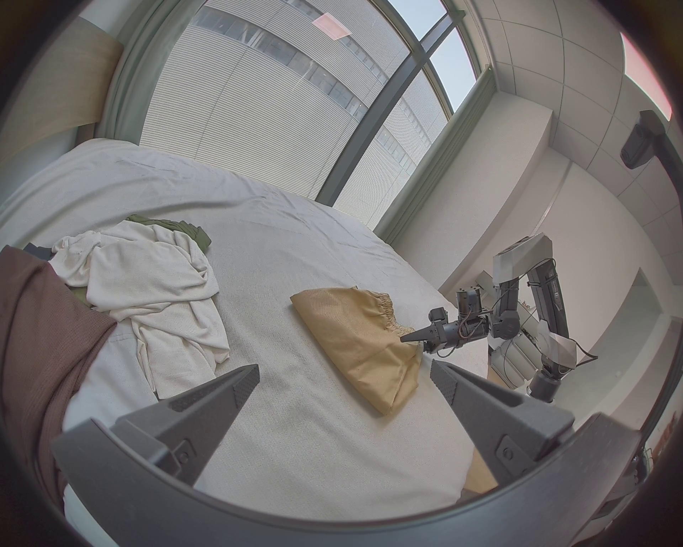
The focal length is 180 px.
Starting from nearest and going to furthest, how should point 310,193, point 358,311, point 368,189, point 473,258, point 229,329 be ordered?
point 229,329 < point 358,311 < point 310,193 < point 368,189 < point 473,258

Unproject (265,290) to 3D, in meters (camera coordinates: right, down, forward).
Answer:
(-0.140, 0.032, 0.324)

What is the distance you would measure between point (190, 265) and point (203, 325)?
97 millimetres

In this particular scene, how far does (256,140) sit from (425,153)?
5.148 feet

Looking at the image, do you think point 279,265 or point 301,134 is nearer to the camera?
point 279,265

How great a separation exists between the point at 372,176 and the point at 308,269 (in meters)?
1.412

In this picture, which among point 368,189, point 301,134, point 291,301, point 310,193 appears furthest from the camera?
point 368,189

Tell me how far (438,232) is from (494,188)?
2.603 ft

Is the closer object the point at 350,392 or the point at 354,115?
the point at 350,392

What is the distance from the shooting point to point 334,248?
701mm

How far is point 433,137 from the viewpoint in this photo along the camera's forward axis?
155.6cm

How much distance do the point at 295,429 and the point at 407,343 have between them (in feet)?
0.862

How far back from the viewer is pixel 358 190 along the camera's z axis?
1559 mm

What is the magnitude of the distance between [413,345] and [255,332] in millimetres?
307

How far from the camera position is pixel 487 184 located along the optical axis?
152.5cm

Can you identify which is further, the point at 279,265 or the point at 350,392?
the point at 279,265

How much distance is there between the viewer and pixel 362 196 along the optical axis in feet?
5.362

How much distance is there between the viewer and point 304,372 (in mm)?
241

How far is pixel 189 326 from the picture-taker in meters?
0.164

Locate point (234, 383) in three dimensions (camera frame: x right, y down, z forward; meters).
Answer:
(-0.048, 0.049, 0.068)

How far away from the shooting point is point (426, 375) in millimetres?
367

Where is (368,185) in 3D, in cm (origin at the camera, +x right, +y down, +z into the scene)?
(25.1, -80.7, 157.8)

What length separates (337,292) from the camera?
0.378 m
